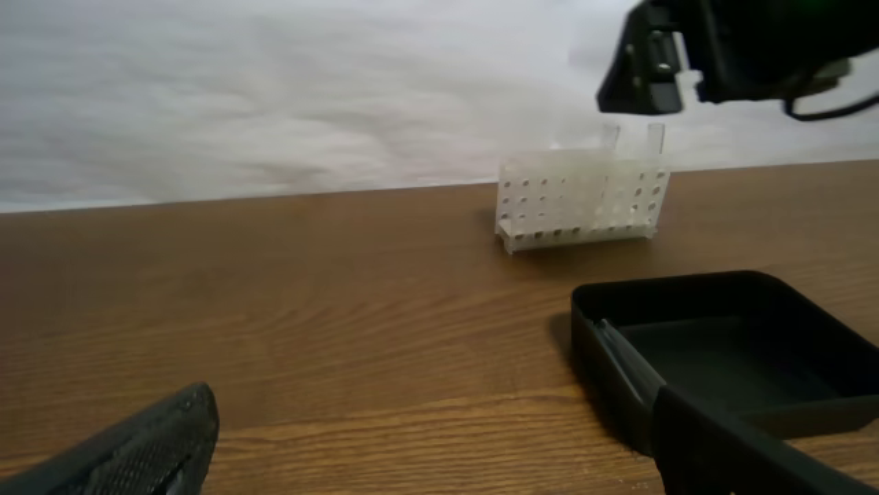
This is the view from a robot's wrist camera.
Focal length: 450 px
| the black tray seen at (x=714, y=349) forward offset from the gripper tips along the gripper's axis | 222 millimetres |
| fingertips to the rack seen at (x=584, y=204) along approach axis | 380 millimetres |
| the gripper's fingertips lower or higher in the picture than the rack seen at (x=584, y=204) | lower |
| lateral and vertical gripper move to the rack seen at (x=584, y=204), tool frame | 139 millimetres right and 94 millimetres down |
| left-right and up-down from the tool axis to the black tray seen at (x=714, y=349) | 213 millimetres right and 155 millimetres down |
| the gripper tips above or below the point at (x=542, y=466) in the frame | above |
